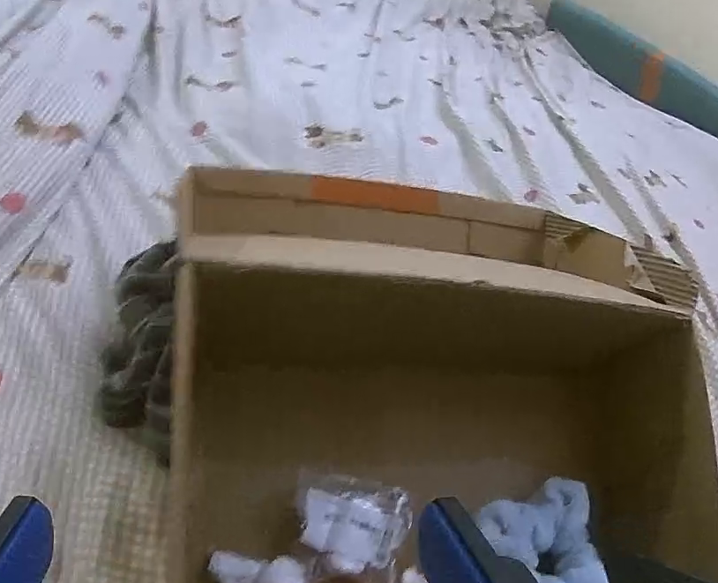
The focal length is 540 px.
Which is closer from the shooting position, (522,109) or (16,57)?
(16,57)

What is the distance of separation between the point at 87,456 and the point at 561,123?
888 mm

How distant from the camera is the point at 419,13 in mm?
1315

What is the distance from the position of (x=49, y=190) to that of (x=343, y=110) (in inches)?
15.38

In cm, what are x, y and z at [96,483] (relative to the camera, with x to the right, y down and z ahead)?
(-14.4, 10.7, 26.4)

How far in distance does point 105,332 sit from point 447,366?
231 millimetres

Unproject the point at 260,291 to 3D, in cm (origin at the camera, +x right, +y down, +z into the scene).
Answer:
(-4.0, 0.0, 22.0)

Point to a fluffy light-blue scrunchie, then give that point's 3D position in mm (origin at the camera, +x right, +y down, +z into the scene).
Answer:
(550,530), at (114, 127, 272)

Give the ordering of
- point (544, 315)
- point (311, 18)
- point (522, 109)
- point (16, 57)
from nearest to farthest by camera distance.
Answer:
point (544, 315) < point (16, 57) < point (522, 109) < point (311, 18)

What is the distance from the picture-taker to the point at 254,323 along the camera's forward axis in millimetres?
248

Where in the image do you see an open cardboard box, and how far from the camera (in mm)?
(445, 301), 244 mm

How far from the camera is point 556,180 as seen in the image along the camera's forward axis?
0.72 m

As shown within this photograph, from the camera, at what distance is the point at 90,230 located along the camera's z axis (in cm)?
42.6

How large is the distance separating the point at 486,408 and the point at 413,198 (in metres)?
0.17

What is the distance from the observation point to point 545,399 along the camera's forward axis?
345 millimetres

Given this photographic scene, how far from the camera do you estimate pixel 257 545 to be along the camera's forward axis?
0.25 metres

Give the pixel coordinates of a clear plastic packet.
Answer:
(352, 517)

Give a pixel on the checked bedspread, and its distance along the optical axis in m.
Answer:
[330,89], 0.749 m

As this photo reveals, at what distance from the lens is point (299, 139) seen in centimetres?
62.1

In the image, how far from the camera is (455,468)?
0.30 metres

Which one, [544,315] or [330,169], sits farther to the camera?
[330,169]
